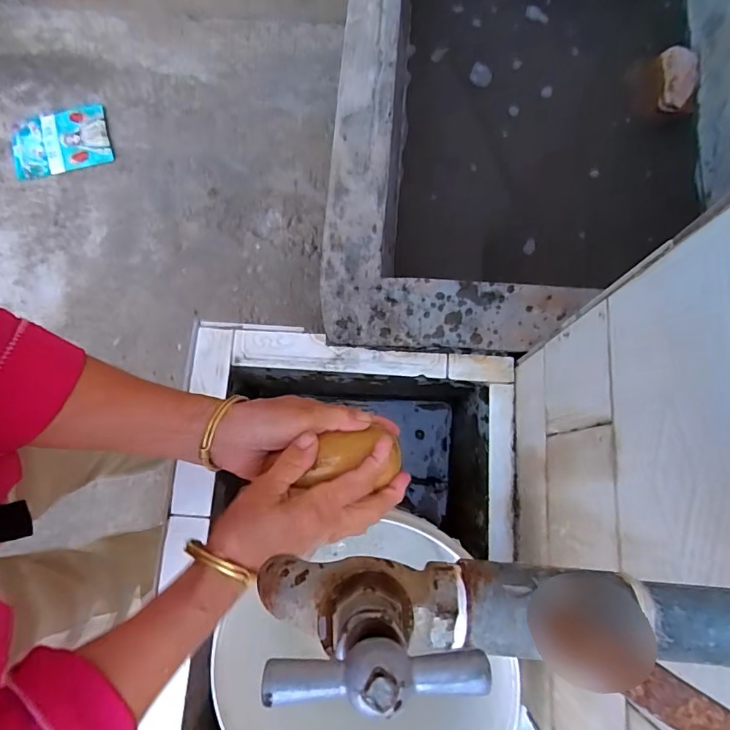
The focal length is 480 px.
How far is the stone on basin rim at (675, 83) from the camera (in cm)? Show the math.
Edge pixels: (679, 45), (676, 112)
Actual span: about 11.0 cm
Span in the image = sqrt((679 - 676)^2 + (112 - 45)^2) = 67 px
Depth = focal length * actual span / span in the image = 480 * 11.0 / 67 = 78.8 cm
